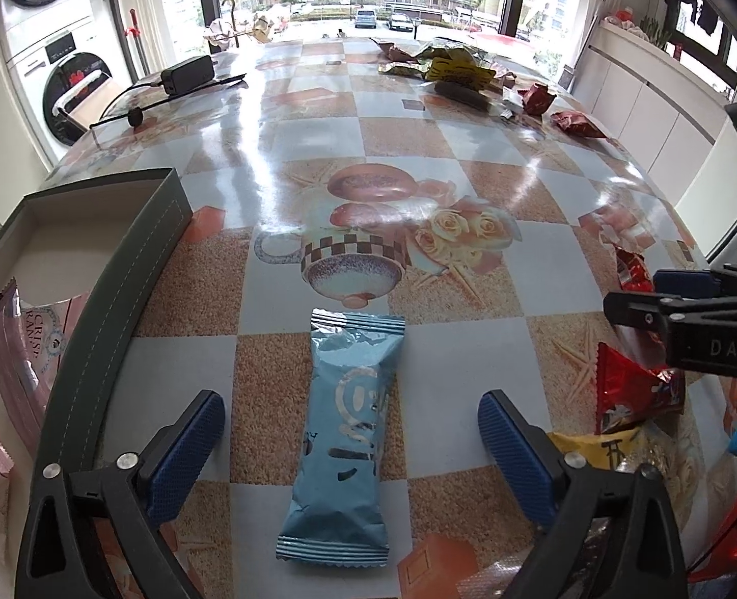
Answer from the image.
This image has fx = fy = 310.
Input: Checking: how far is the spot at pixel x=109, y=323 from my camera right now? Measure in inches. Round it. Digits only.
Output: 4
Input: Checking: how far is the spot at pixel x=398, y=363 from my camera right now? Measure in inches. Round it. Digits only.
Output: 5
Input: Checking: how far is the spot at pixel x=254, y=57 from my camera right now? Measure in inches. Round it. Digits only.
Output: 14
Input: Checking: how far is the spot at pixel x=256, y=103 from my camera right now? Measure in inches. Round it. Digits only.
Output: 10
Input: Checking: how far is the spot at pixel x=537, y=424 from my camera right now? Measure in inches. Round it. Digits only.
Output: 4
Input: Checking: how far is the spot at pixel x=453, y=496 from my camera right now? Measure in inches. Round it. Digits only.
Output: 4
